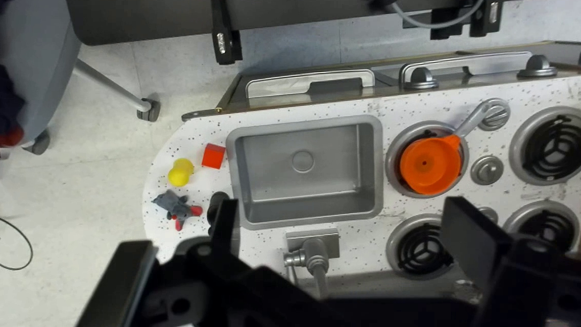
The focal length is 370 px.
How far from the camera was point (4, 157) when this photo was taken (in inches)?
29.94

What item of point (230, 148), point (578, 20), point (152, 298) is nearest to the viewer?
point (152, 298)

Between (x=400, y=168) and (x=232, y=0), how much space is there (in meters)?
0.36

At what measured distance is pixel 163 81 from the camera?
1.13 m

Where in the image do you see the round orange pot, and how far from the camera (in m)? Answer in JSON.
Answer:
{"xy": [430, 166], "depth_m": 0.600}

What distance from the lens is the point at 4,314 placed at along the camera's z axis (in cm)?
140.3

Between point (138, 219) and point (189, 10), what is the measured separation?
1.04 m

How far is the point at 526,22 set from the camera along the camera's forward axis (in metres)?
1.09

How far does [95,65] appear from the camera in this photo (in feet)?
3.65

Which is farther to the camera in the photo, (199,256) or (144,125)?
(144,125)

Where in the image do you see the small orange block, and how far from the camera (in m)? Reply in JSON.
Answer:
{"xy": [214, 156], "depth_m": 0.574}

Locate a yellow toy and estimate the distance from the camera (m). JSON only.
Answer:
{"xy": [180, 171], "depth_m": 0.604}

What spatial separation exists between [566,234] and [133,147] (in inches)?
44.73

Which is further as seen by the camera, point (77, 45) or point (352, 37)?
point (352, 37)

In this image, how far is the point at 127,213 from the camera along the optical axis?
50.15 inches

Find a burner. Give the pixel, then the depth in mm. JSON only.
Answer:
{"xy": [392, 160], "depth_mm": 622}

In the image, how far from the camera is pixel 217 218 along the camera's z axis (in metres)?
0.13

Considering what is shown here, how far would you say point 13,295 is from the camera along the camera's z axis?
1378 millimetres

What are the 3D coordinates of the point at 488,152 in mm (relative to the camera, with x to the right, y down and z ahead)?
(324, -18, 624)

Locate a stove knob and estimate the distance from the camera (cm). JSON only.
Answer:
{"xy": [499, 118], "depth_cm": 59.8}

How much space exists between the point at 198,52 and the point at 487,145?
2.683ft

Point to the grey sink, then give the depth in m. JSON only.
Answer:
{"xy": [305, 126], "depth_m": 0.607}

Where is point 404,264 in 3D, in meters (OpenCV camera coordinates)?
(0.203, 0.180, 0.671)
